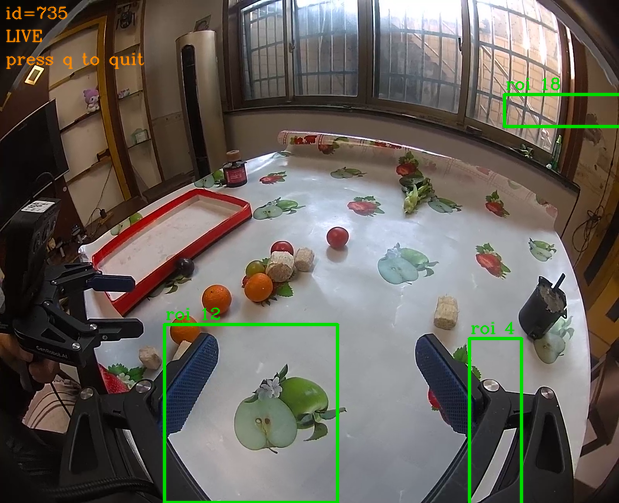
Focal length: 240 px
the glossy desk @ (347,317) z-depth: 10.5 inches
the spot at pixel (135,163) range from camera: 61.1 inches
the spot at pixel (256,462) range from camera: 5.9 inches
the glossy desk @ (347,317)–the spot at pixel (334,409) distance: 4.2 inches
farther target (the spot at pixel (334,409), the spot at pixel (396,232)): the spot at pixel (396,232)
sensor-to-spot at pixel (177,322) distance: 8.9 inches
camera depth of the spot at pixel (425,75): 39.2 inches
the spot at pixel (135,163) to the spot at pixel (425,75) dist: 93.7 inches
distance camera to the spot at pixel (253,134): 71.6 inches
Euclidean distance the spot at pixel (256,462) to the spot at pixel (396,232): 15.1 inches
